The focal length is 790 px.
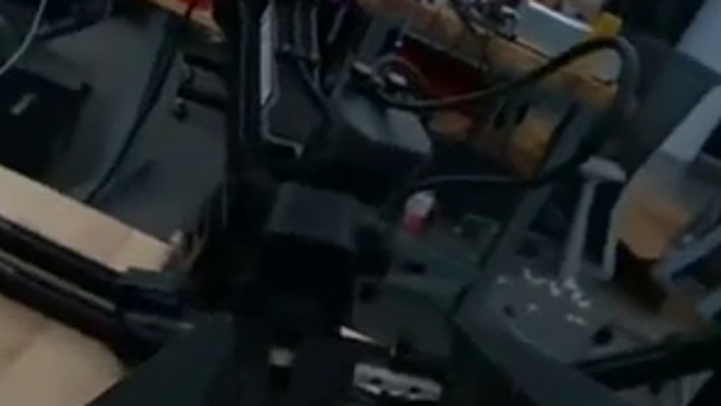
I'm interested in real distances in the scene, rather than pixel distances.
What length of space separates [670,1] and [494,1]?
7.705ft

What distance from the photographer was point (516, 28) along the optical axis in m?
1.952

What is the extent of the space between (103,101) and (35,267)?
2.266 m

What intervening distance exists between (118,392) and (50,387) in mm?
500

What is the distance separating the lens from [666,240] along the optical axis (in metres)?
3.028

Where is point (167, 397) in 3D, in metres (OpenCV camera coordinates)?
(-0.019, 0.019, 0.077)

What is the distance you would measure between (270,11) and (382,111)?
0.190 metres

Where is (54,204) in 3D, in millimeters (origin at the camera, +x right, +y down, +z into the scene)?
(-285, 1, 712)

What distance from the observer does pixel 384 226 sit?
0.399 meters

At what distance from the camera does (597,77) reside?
197.4 cm

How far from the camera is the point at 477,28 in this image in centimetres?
188.7

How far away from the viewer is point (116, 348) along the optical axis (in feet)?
1.941

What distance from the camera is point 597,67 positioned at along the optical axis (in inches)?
78.07

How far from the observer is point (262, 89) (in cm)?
51.3

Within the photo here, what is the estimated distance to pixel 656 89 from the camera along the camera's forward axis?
215.7cm

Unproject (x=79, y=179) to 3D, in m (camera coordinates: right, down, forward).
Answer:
(-0.849, -0.070, 2.313)
